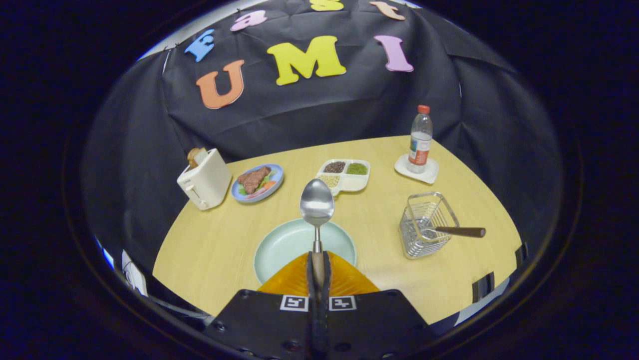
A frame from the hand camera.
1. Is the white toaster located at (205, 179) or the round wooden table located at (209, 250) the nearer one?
round wooden table
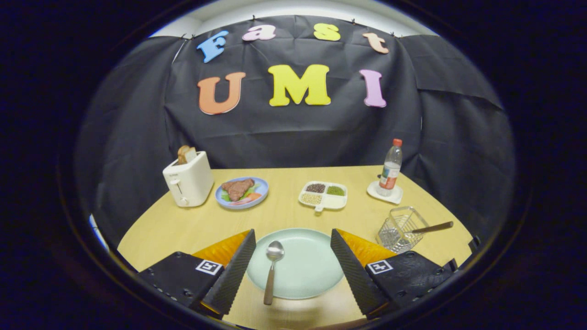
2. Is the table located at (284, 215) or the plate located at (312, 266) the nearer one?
plate
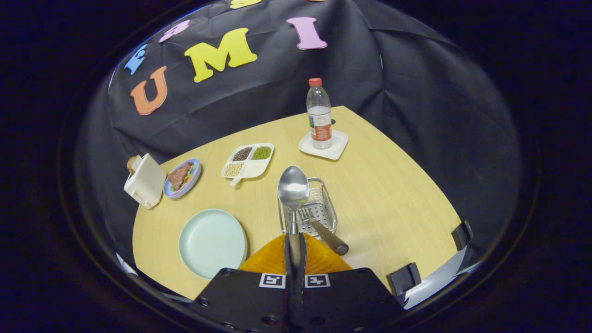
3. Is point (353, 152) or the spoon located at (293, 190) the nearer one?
spoon located at (293, 190)
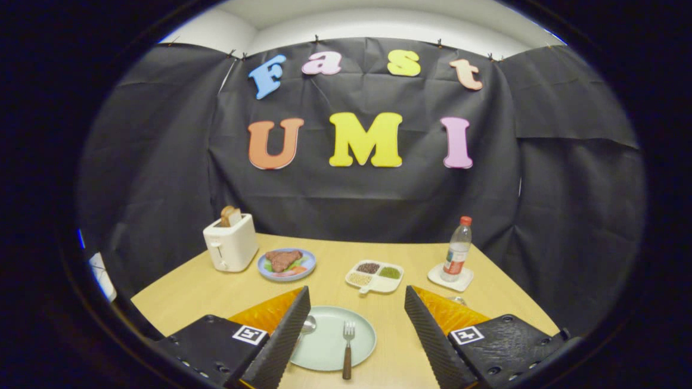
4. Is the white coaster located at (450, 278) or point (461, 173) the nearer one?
white coaster located at (450, 278)
